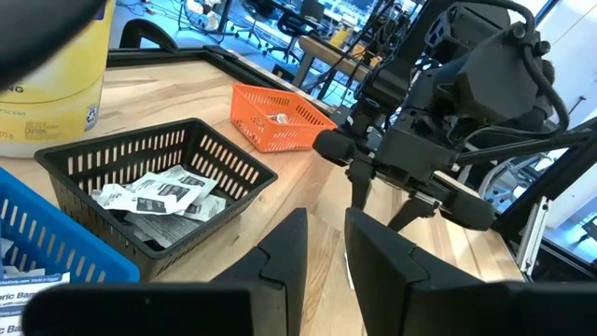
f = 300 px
up-down alignment to the white packet at [166, 229], tool frame: 73 millimetres down
fingertip-to-white packet at [166, 229] lateral offset: 120 millimetres left
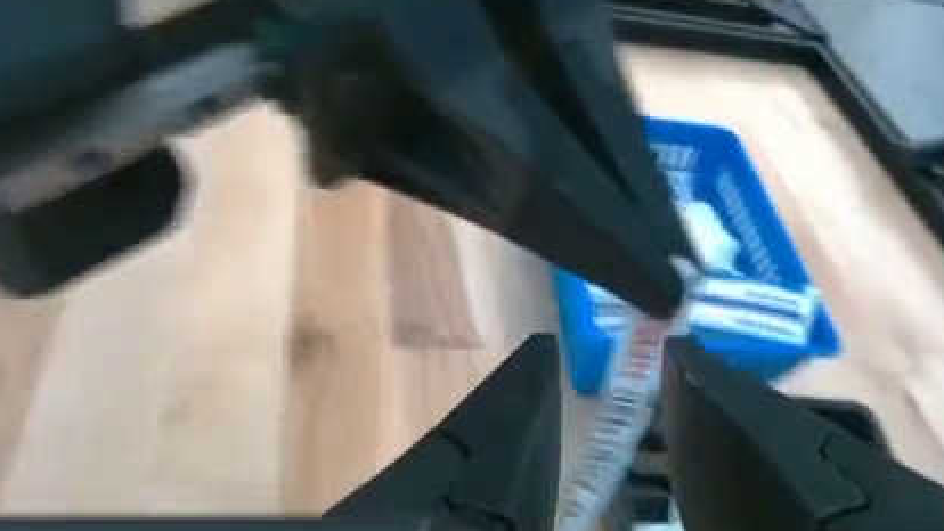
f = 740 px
fingertip-to-blue tray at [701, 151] lateral offset: 76 millimetres right
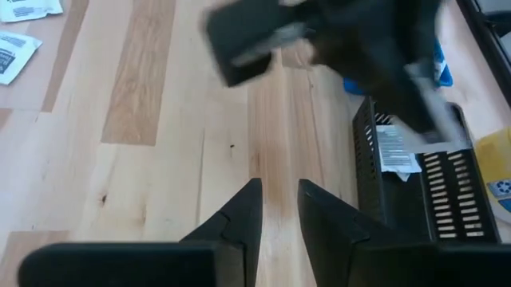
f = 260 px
fingertip-to-black tray at [433, 206] lateral offset: 174 millimetres right
